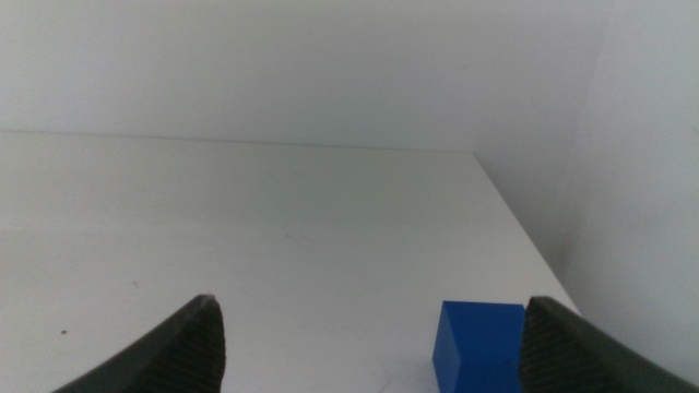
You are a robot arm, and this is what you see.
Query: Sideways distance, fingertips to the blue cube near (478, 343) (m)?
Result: Right 0.063 m.
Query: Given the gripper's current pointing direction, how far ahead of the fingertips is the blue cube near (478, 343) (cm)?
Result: 12.5 cm.
